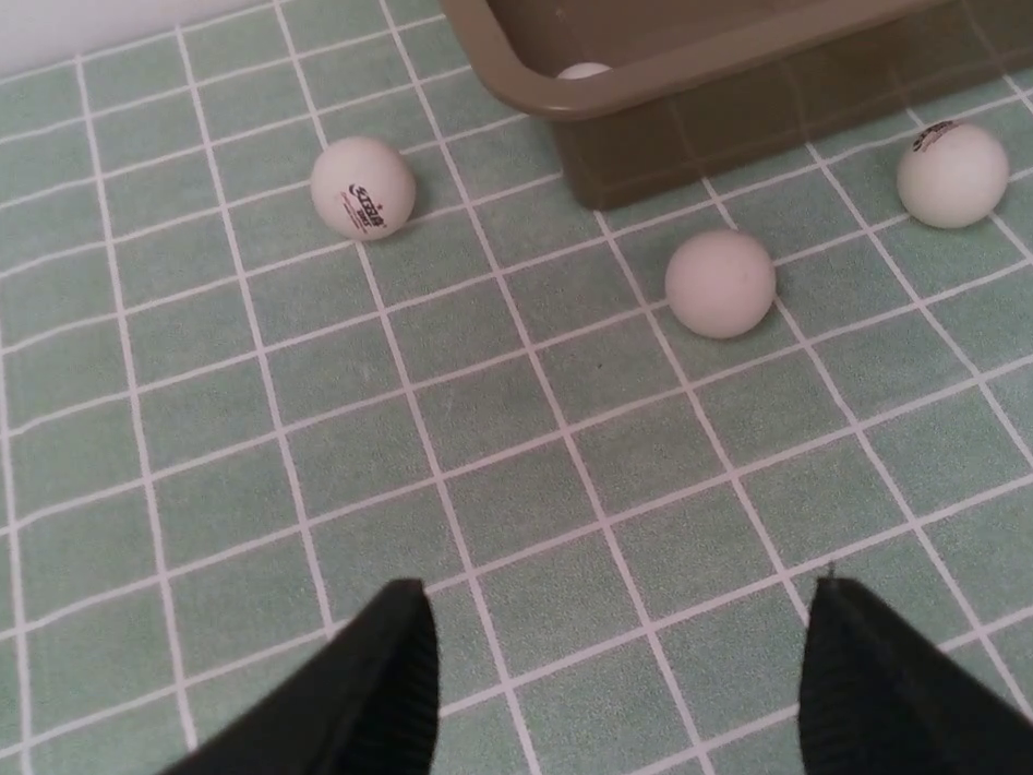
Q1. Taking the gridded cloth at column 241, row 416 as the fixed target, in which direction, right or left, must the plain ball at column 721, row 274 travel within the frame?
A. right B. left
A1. B

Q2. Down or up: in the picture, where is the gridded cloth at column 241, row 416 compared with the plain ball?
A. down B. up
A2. A

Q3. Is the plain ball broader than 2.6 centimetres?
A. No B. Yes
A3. B

